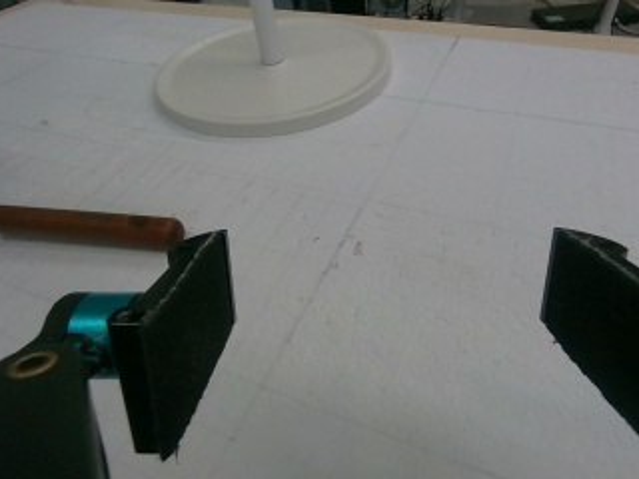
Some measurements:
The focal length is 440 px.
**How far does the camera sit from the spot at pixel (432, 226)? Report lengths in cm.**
24.3 cm or so.

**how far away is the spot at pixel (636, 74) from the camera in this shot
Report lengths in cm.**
It's 33.4 cm away.

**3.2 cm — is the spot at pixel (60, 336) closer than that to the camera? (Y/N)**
N.

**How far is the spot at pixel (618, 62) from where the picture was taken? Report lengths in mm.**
Estimated at 350 mm.

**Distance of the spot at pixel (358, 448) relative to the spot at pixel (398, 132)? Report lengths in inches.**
Best guess: 8.6 in.

